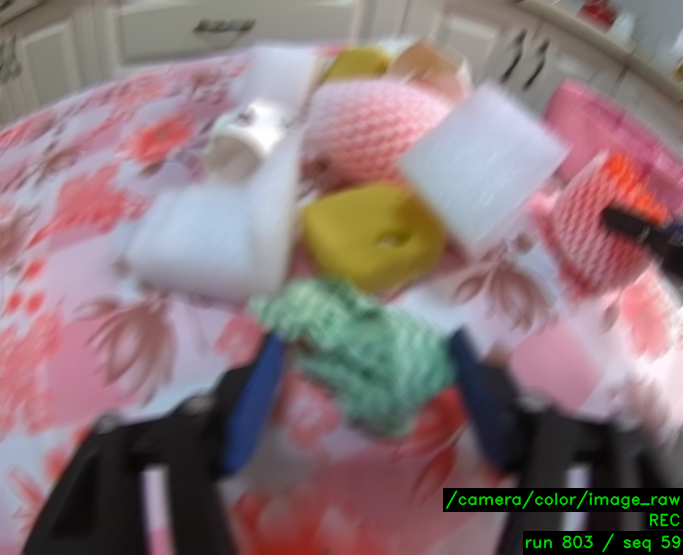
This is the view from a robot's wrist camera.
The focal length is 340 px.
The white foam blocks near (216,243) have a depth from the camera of 5.7 inches.
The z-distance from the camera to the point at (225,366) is 5.6 inches.
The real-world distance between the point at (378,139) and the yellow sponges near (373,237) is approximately 2.6 inches.
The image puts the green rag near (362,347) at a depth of 4.8 inches.
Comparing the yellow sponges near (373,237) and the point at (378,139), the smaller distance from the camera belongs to the yellow sponges near (373,237).
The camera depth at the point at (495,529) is 4.3 inches.
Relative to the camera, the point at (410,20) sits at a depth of 20.6 inches.
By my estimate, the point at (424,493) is 4.7 inches from the camera.
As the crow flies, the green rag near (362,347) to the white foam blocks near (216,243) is 3.1 inches.
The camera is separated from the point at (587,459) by 2.4 inches.
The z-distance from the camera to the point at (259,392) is 3.7 inches.
